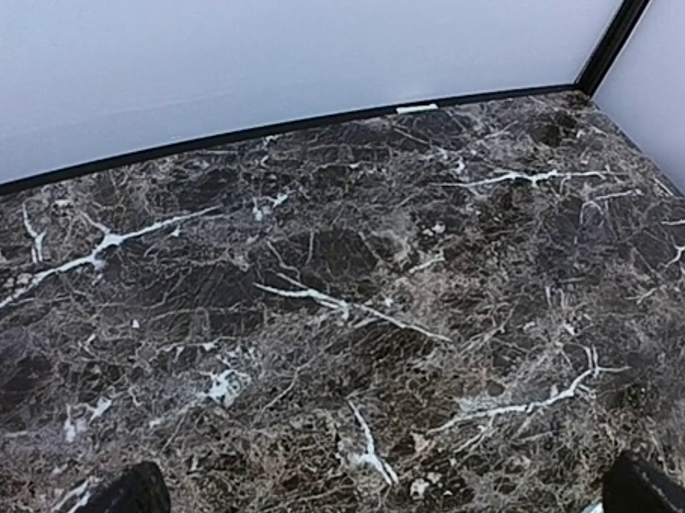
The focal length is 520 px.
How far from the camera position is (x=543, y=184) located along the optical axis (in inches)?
23.30

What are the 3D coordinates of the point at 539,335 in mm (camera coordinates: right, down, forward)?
(181, 75, 453)

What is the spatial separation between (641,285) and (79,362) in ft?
1.855

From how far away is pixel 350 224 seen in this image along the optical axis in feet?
1.594

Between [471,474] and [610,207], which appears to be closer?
[471,474]

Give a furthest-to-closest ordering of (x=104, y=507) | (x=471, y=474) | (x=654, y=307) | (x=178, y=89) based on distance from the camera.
1. (x=654, y=307)
2. (x=178, y=89)
3. (x=471, y=474)
4. (x=104, y=507)

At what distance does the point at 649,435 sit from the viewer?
40.7 centimetres

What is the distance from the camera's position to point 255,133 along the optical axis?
1.751ft

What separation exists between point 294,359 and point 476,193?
28.4 cm

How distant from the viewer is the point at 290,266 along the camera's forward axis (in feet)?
1.453

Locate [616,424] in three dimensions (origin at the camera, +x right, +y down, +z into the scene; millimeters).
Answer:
(245, 157, 408)

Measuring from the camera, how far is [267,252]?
17.57 inches

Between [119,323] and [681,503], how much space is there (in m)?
0.383

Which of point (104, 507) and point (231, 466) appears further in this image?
point (231, 466)

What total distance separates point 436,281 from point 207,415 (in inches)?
9.22

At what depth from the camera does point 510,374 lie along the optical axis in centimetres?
42.2

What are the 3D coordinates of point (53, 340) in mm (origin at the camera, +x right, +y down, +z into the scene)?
(-221, 66, 352)

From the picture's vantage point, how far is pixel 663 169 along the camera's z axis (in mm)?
757

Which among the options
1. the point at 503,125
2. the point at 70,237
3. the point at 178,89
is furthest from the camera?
the point at 503,125

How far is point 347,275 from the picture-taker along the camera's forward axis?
0.450m

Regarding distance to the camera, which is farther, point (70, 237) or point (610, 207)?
point (610, 207)

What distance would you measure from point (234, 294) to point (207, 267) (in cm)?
3.5

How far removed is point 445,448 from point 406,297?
0.450 feet
